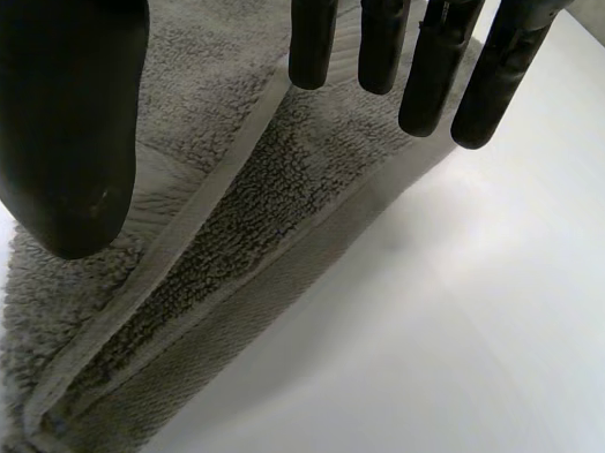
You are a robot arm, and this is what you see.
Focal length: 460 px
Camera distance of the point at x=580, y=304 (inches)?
About 9.1 in
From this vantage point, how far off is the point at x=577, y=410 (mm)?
About 193 mm
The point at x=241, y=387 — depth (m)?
About 0.139 m
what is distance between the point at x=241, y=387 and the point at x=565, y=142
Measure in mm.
About 312 mm
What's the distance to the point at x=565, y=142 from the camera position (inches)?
About 13.2 in
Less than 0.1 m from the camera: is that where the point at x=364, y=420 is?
No
